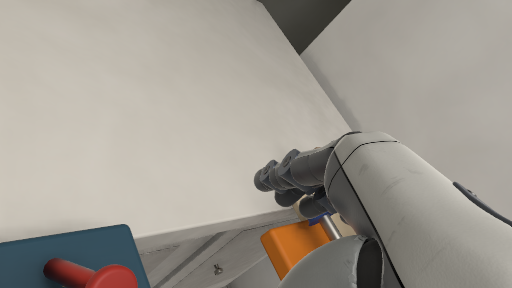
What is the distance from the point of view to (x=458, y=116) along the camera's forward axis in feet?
3.67

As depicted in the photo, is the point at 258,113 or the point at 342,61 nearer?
the point at 258,113

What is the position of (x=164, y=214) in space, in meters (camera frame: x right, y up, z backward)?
(-0.131, -0.101, -0.532)

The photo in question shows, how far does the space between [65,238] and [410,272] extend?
365 mm

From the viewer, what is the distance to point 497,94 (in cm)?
105.5

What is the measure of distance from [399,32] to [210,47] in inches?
26.11

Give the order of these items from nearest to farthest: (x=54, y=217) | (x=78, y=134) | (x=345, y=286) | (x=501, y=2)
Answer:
(x=345, y=286)
(x=54, y=217)
(x=78, y=134)
(x=501, y=2)

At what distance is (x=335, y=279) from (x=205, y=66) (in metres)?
0.84

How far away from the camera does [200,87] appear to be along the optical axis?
32.02 inches

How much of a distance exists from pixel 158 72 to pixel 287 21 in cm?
179.0

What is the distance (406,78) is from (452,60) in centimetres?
14.2

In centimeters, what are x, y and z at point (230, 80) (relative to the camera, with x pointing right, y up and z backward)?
(-6.4, 15.8, -92.7)

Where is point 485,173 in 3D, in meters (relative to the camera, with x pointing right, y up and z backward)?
(0.660, -0.085, -1.069)

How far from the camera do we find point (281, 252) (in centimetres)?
59.5

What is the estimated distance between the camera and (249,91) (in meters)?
0.96

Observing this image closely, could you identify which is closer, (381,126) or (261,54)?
(261,54)

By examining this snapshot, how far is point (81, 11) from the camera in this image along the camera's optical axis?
70.7cm

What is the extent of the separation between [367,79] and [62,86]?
102.0 centimetres

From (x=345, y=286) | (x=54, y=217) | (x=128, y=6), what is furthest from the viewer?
(x=128, y=6)

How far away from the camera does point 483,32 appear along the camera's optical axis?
42.55 inches

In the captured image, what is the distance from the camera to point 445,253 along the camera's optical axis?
76 mm

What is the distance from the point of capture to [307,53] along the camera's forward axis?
1.47 m

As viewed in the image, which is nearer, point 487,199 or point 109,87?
point 109,87
